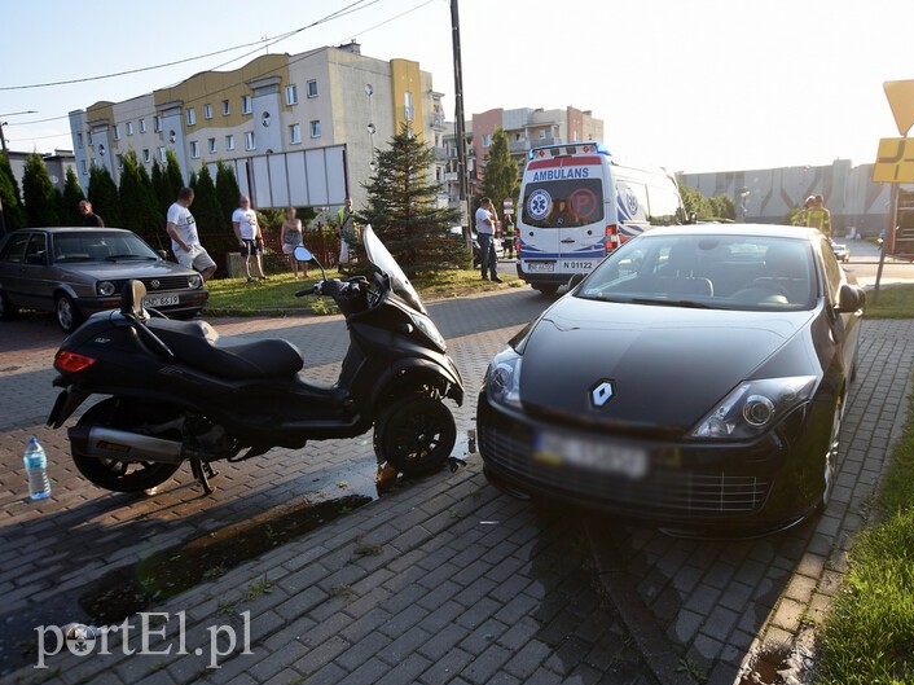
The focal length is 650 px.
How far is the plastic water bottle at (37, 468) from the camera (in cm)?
406.2
